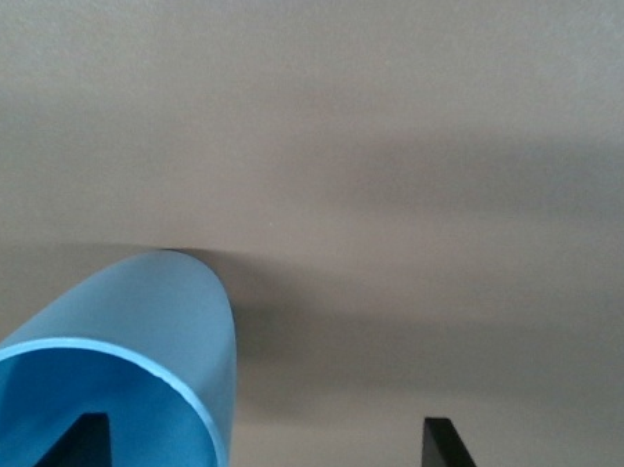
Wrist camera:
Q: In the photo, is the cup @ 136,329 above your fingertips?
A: yes
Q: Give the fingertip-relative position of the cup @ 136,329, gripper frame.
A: left by 0.04 m, up by 0.04 m and back by 0.01 m
